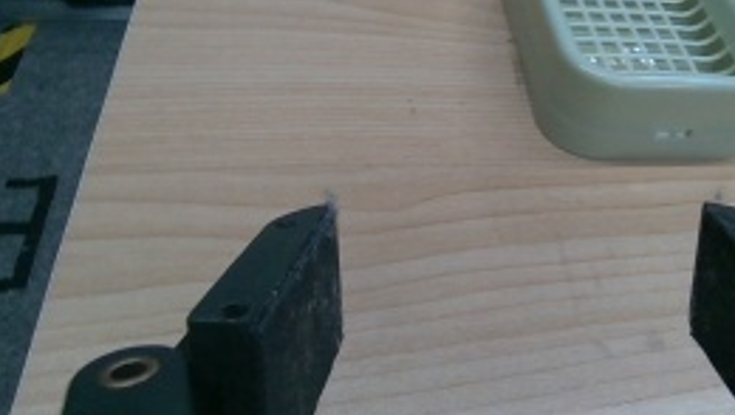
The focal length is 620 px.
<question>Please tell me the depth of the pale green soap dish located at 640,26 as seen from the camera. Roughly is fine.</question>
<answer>about 23 cm</answer>
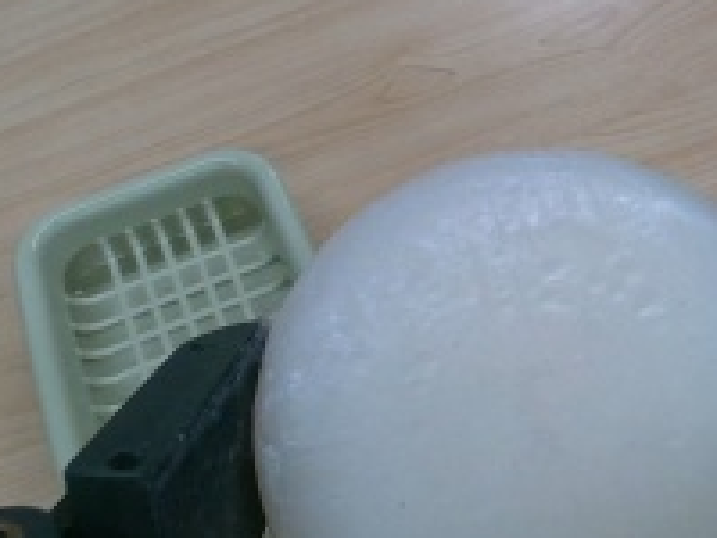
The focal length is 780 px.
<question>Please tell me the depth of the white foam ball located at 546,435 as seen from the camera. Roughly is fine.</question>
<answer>about 7 cm</answer>
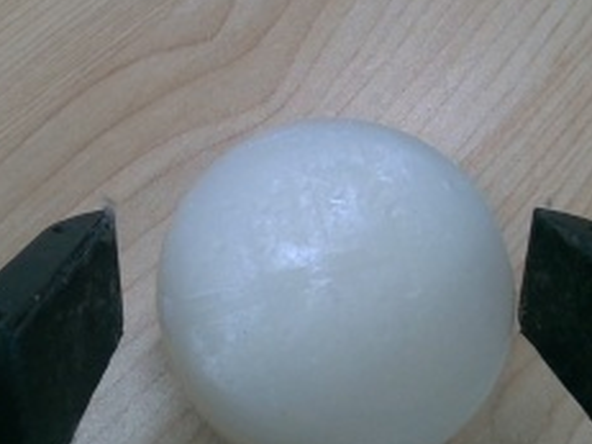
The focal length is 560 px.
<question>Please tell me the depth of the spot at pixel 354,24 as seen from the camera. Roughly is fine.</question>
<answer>about 15 cm</answer>
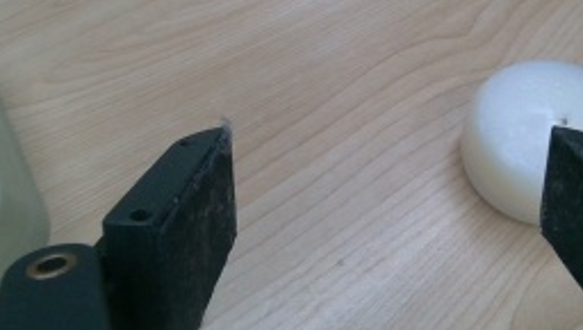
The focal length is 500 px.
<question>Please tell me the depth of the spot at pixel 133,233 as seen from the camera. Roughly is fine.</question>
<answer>about 7 cm</answer>
